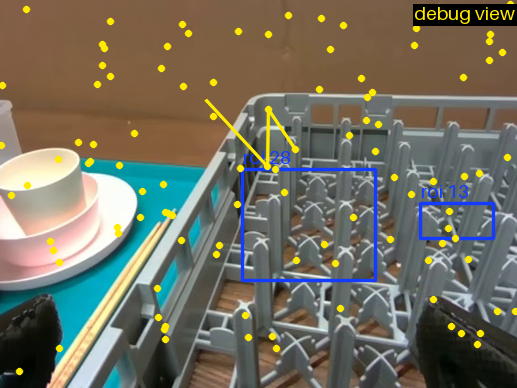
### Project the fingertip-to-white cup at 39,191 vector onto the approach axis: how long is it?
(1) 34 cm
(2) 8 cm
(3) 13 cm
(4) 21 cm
(4)

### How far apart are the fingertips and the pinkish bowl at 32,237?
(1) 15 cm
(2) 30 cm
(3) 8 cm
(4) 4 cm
(2)

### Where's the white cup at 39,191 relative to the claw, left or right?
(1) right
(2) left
(2)

